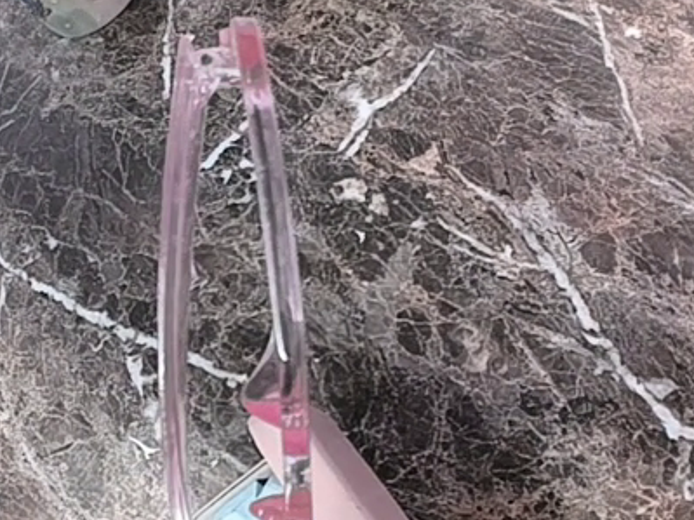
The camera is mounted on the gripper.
Prompt: Camera-to-point at 687,26 range? Measure in inches. A rough figure will do.
Response: Around 10 inches

Prompt: From the camera's point of view, which is nearer: the point at 467,435 or the point at 430,195?
Response: The point at 467,435

Prompt: Of the two, the point at 510,440 and the point at 68,51, which one is farther back?
Response: The point at 68,51

Prompt: The point at 590,465 — depth? Measure in inches. A rough figure will do.
Response: Around 8 inches

Prompt: What distance is the point at 202,435 from the camera at? Measure in inches. A rough figure will do.
Response: Around 10 inches

Prompt: Determine the distance from the point at 467,435 to the point at 68,51. Measure in inches. A rough figure will do.
Response: Around 13 inches

